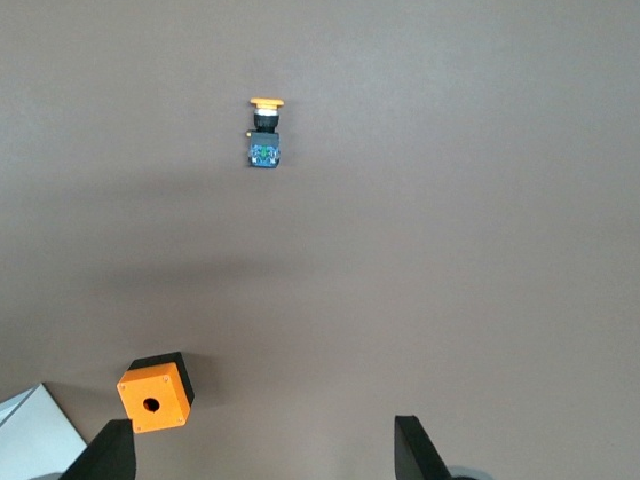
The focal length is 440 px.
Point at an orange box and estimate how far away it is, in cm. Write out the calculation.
Pixel: (155, 388)
Edges: (148, 357), (163, 429)
Size in the image = sqrt((163 - 148)^2 + (429 - 357)^2) = 74 px
Actual size: about 9.8 cm
Distance = focal length * actual size / size in the image = 440 * 9.8 / 74 = 58.3 cm
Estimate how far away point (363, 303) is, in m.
0.598
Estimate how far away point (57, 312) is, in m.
0.601
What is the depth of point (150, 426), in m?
0.582
